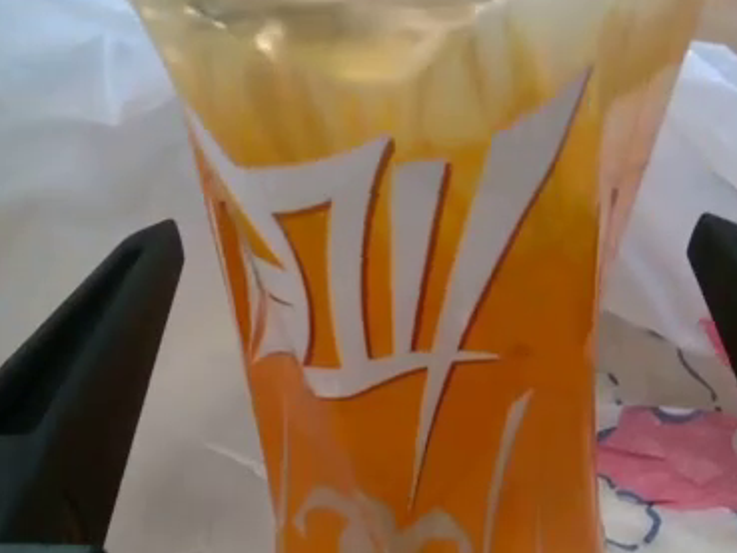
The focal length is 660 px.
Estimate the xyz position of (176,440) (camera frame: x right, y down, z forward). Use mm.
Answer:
(-52, 45, 182)

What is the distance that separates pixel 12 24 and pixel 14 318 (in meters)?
0.066

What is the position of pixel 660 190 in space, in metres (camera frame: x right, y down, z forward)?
(0.078, -0.023, 0.171)

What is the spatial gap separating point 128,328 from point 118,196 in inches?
2.12

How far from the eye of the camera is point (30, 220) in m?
0.135

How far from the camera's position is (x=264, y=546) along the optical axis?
6.66 inches

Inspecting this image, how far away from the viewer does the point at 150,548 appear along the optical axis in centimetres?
16.6

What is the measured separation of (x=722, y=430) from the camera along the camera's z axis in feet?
0.580

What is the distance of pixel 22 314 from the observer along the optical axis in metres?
0.148

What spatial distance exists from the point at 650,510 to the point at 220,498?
11.2cm

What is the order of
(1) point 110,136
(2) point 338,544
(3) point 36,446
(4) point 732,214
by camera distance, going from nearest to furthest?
(3) point 36,446 → (2) point 338,544 → (1) point 110,136 → (4) point 732,214

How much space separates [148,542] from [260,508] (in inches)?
1.12

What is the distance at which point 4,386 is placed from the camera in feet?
0.273

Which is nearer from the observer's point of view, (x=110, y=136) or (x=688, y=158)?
(x=110, y=136)

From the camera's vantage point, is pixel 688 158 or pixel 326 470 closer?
pixel 326 470

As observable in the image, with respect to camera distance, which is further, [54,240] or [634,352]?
[634,352]

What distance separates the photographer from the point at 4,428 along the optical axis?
0.081m

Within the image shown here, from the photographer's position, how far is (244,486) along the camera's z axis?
181 mm

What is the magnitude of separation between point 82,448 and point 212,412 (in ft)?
0.351

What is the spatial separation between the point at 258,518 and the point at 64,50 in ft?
0.398

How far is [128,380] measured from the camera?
0.099 metres

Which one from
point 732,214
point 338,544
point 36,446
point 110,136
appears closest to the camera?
point 36,446

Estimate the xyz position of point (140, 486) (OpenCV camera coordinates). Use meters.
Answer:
(-0.059, 0.054, 0.173)
